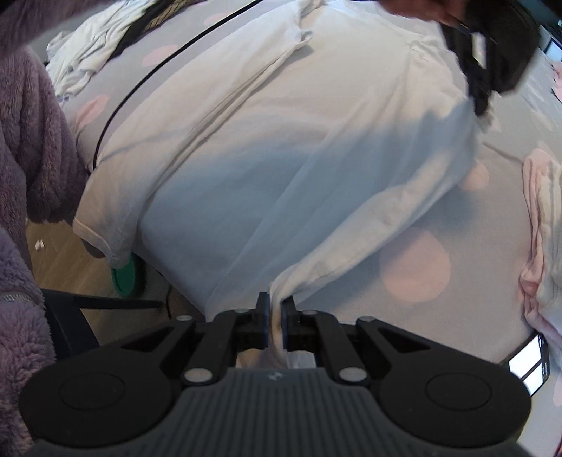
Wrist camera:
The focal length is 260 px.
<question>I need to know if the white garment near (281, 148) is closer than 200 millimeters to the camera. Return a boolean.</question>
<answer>false</answer>
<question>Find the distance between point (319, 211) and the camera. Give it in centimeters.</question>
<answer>Its depth is about 21.7 centimeters.</answer>
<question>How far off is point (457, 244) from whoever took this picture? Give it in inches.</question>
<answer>8.2 inches from the camera.</answer>
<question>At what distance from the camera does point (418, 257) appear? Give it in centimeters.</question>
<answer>20.8 centimeters.</answer>
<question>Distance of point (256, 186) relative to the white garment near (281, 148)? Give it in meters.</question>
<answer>They're about 0.046 meters apart.</answer>
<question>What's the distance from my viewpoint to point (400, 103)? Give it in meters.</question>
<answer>About 0.249 meters.</answer>
